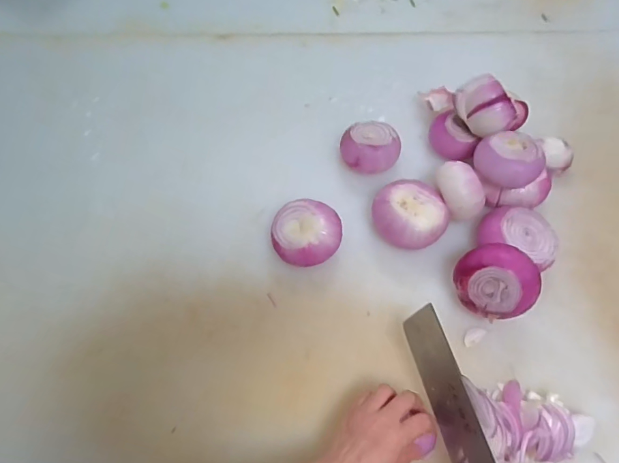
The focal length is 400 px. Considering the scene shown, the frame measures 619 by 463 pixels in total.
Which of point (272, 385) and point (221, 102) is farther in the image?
point (221, 102)

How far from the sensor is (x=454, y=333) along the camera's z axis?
508 millimetres

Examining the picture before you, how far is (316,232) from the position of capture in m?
0.529

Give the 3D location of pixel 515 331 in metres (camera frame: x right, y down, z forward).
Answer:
(0.266, 0.130, 0.522)

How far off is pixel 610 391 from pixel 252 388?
0.429 metres

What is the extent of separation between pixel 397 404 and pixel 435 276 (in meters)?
0.191

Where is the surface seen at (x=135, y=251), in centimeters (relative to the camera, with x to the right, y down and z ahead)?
(-24.7, 2.9, 57.3)

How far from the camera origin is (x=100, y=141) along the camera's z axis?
65.5cm

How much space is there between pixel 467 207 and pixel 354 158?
0.567 ft

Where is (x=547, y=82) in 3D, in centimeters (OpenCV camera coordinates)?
(40.9, -25.6, 69.4)

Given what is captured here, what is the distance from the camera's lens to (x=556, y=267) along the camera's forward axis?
1.868ft

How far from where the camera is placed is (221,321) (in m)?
0.518

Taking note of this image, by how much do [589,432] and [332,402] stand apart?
286 mm

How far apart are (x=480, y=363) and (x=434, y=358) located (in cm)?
11.6

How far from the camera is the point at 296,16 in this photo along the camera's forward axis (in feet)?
2.666

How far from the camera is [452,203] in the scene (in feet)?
1.796

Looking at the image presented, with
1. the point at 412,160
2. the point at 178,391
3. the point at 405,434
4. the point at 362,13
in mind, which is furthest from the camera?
the point at 362,13

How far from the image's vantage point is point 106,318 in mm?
524

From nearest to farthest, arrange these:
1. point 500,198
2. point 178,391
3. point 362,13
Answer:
point 178,391, point 500,198, point 362,13

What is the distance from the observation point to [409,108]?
2.292ft

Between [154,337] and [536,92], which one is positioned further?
[536,92]

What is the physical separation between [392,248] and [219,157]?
304mm
